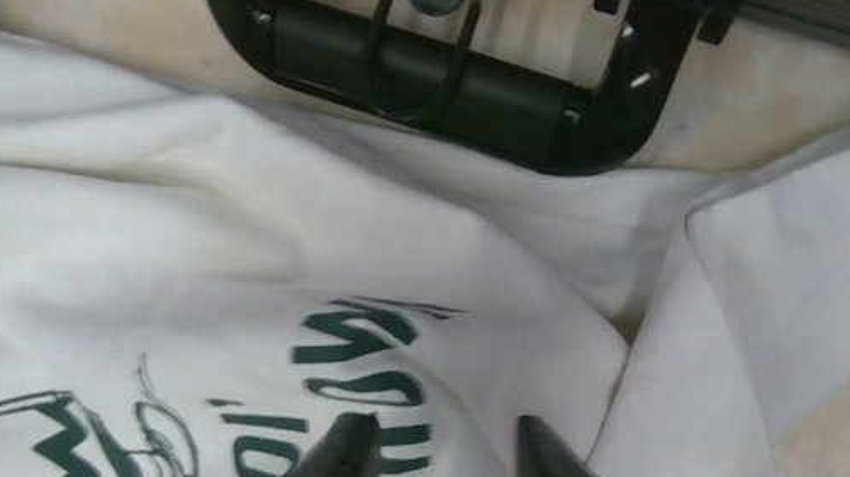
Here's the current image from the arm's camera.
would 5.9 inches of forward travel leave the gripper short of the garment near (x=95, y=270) no
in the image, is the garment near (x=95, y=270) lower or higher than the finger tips higher
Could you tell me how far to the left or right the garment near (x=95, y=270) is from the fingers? left 0.112 meters
